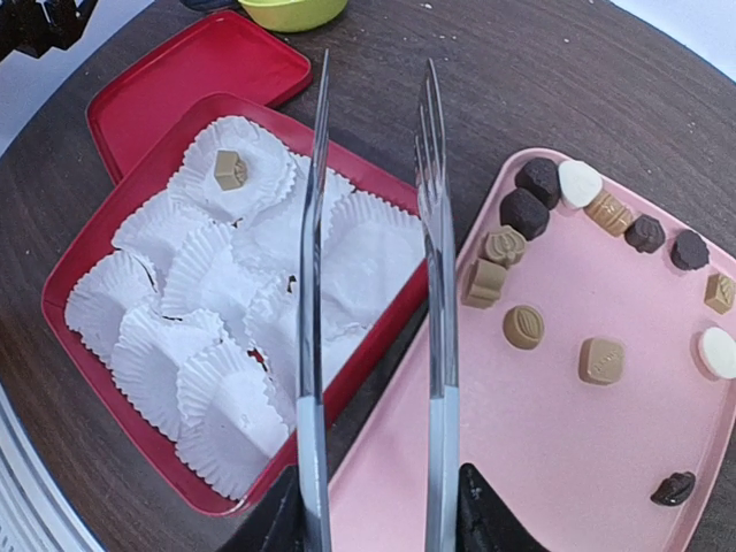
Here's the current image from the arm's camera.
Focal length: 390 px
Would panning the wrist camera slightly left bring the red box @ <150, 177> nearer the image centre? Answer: Yes.
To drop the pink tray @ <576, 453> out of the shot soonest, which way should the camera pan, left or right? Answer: Left.
